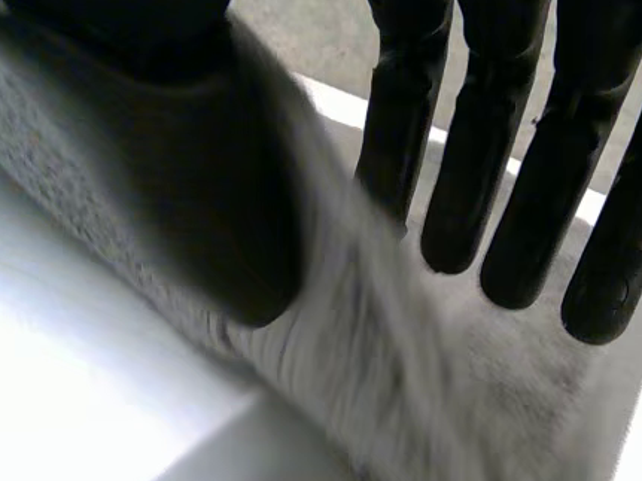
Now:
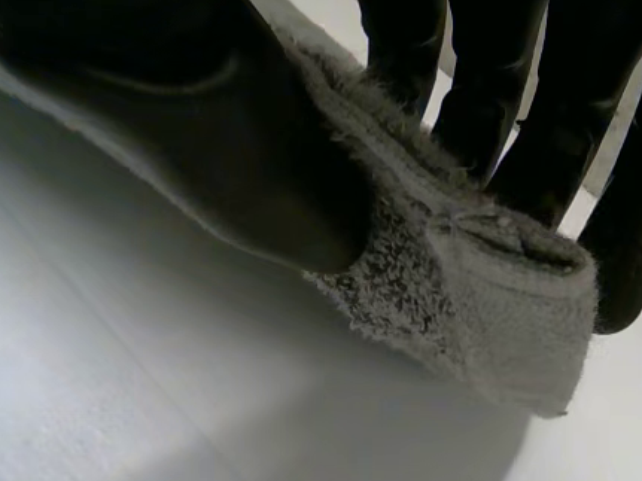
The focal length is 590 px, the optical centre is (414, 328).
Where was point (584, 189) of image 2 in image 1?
hidden
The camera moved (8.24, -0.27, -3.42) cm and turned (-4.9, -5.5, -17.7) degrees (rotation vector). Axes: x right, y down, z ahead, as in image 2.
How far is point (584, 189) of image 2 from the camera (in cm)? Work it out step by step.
Same point in image 1: hidden, so can't triangulate
Depth ≈ 63.8 cm
